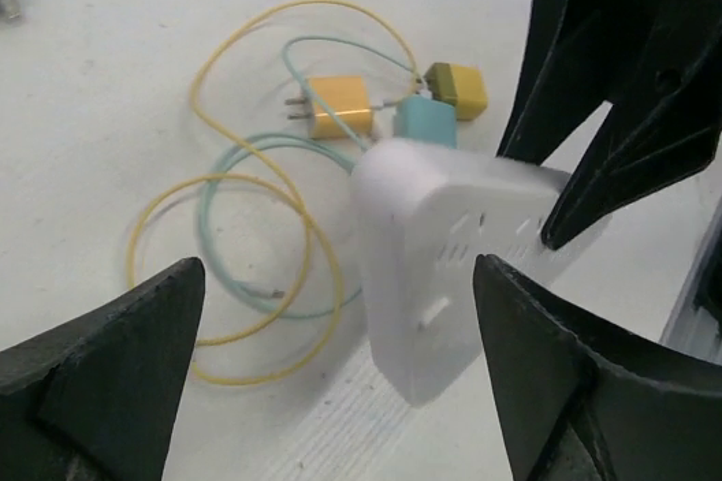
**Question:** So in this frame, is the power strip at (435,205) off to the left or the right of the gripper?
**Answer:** Right.

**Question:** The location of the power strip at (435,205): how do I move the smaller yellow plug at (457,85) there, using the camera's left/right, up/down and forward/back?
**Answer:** Left 0.052 meters; down 0.083 meters; back 0.273 meters.

